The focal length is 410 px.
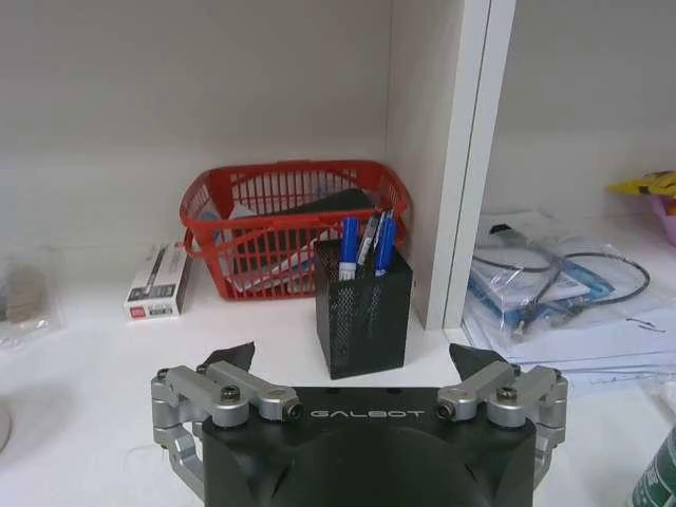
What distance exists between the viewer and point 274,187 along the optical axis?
22.92 inches

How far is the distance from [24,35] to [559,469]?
68.6cm

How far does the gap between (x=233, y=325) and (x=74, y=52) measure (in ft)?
1.23

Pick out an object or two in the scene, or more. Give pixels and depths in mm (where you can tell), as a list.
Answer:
- black mesh pen holder (364, 306)
- red basket (290, 222): 413 mm

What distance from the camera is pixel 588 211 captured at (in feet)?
2.17

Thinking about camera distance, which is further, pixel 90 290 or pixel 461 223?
pixel 90 290

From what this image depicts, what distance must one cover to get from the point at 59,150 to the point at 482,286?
1.830ft

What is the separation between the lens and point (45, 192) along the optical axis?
56.6cm

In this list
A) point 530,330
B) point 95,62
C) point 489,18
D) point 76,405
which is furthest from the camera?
point 95,62

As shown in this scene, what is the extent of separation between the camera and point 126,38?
1.578 ft

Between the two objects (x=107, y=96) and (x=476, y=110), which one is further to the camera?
(x=107, y=96)

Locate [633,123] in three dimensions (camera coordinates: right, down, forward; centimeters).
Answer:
(43.5, -19.6, 59.5)

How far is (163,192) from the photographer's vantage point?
58.1 centimetres

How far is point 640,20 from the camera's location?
0.53 m

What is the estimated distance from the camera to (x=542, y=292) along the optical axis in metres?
0.43

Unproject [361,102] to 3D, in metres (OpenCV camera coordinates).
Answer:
(0.037, -0.205, 0.545)

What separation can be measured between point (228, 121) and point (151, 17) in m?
0.14

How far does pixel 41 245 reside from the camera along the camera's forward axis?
604 mm
